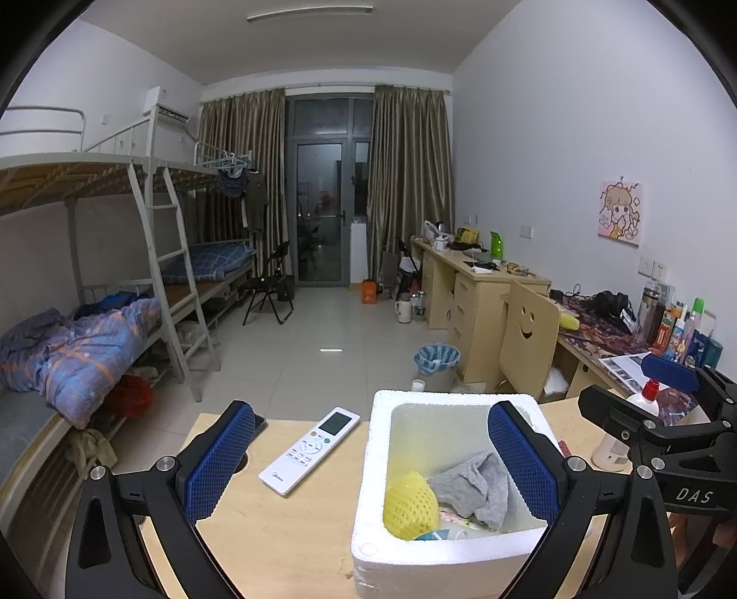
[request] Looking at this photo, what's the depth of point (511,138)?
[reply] Somewhere near 175.7 cm.
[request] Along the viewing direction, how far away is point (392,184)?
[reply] 316.6 cm, roughly.
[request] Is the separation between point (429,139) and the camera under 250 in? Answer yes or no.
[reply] Yes
